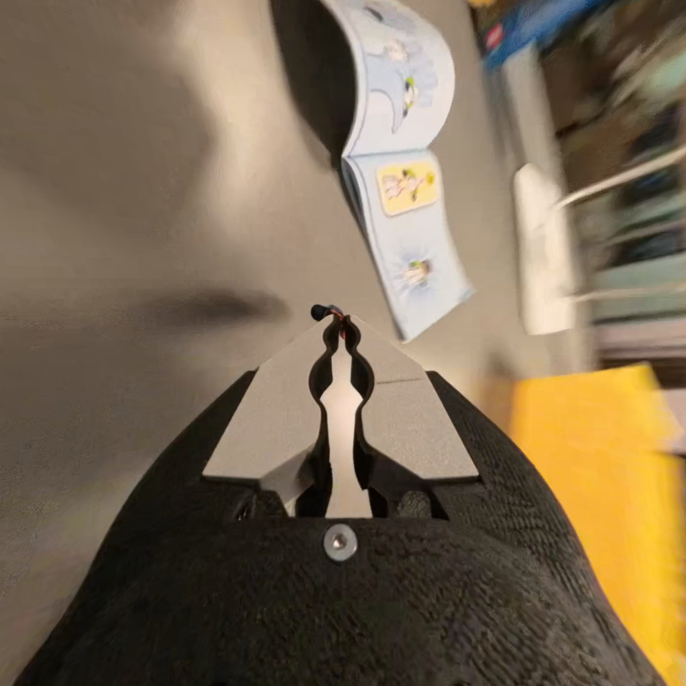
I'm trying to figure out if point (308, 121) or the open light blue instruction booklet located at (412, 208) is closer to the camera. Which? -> Point (308, 121).
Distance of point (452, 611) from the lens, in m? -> 0.042 metres.
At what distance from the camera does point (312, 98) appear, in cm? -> 18.2 centimetres.
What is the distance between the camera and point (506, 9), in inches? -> 12.2 inches.
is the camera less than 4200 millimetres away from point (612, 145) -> Yes.
